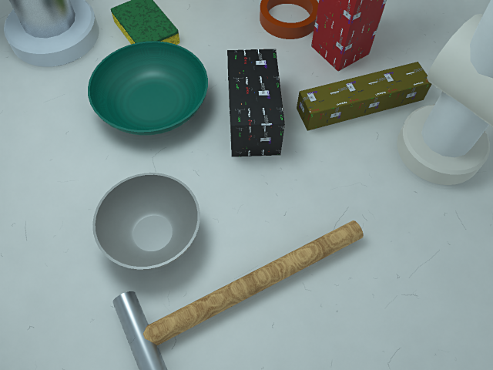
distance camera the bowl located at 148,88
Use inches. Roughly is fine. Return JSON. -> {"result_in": 28}
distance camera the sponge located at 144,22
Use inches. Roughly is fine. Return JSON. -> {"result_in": 29}
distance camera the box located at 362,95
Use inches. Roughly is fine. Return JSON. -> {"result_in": 26}
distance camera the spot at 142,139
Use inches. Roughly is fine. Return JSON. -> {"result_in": 26}
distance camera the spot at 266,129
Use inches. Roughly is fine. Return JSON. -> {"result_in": 23}
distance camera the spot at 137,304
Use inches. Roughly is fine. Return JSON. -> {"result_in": 21}
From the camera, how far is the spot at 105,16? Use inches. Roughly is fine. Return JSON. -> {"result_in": 31}
